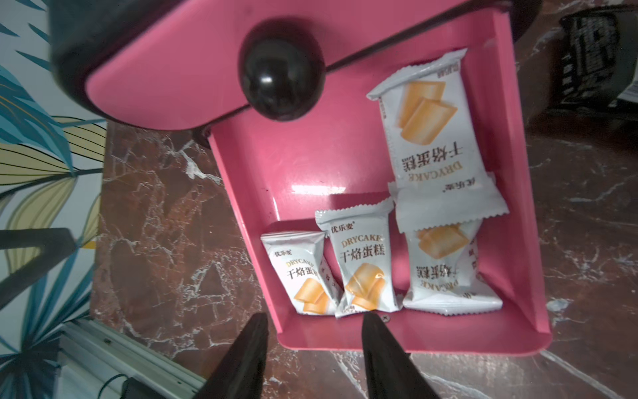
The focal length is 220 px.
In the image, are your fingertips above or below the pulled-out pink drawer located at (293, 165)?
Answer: The fingertips appear below the pulled-out pink drawer located at (293, 165) in the image.
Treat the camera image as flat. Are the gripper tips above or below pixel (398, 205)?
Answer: The gripper tips appear below pixel (398, 205) in the camera image.
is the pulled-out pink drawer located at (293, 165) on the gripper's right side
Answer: no
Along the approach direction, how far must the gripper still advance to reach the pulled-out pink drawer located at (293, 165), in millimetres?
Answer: Looking down the gripper's axis, the fingertips are behind the pulled-out pink drawer located at (293, 165) by 106mm.
